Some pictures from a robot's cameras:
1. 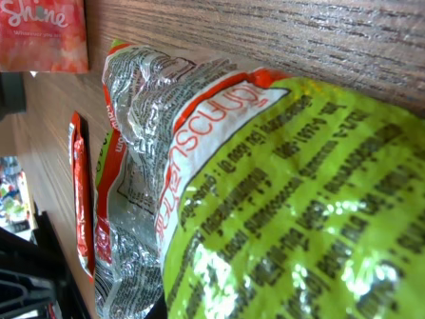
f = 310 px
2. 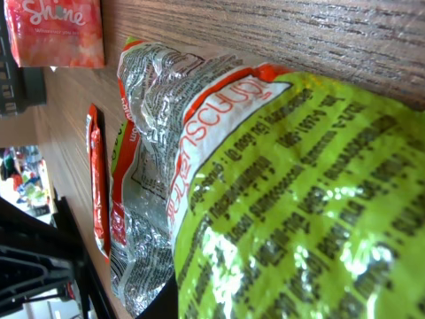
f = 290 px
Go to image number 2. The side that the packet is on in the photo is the left.
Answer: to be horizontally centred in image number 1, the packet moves right.
